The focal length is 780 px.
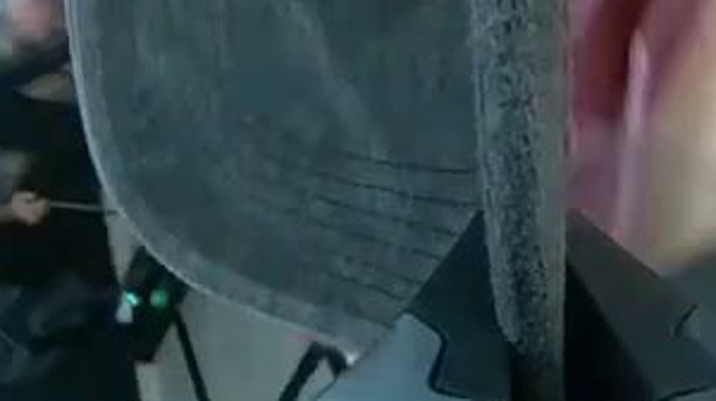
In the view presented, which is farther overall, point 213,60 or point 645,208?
point 645,208

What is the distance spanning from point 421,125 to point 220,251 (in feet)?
0.184

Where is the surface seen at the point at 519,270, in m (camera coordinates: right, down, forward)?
(0.016, 0.007, 0.076)

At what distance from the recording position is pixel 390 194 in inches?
6.64

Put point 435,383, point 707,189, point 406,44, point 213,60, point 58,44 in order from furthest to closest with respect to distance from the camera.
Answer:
point 58,44, point 707,189, point 213,60, point 406,44, point 435,383

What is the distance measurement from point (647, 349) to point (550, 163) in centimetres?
1.9

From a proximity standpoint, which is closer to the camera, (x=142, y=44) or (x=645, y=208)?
(x=142, y=44)

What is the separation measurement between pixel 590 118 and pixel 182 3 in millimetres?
239

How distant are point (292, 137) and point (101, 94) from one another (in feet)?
0.160

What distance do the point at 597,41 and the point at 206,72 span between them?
228 mm

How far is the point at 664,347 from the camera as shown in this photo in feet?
0.215

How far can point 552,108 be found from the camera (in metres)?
0.072

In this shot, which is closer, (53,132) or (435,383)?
(435,383)

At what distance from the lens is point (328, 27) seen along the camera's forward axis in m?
0.174

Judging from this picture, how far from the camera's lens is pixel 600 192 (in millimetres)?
373

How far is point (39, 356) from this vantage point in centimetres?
76.1

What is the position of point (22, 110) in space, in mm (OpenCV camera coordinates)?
(-247, -69, 614)

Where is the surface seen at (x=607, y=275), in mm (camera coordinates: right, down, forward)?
(26, 8, 81)

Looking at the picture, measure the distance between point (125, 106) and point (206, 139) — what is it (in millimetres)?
22

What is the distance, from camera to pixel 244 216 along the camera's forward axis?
185mm

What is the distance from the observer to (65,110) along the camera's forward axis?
2.070ft

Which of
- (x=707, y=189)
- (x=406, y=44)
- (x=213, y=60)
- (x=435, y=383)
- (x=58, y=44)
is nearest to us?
(x=435, y=383)

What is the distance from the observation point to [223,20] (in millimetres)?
184
